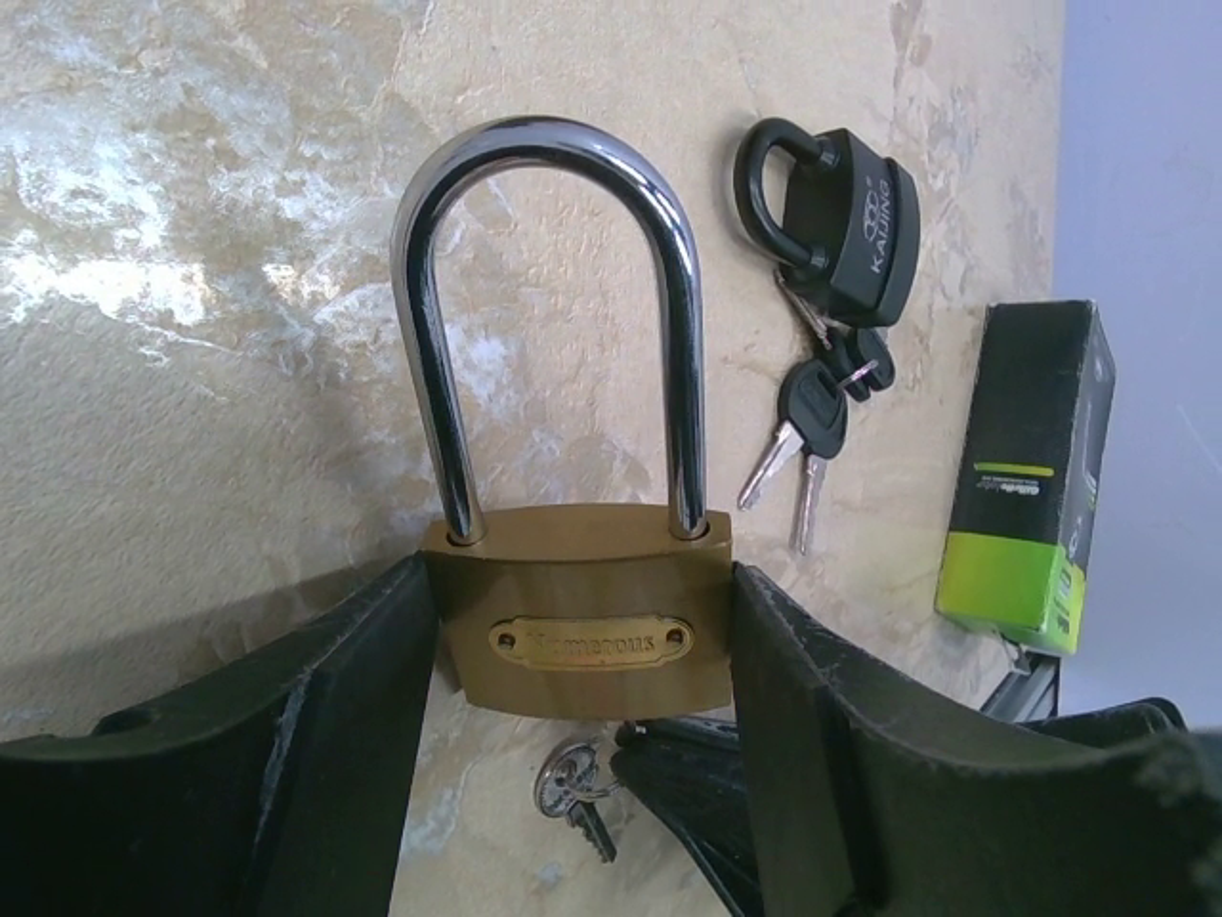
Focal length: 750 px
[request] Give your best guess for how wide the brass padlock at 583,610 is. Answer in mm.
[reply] 46 millimetres
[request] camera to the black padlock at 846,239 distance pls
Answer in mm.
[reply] 236 millimetres
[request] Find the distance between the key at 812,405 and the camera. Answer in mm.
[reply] 261 millimetres
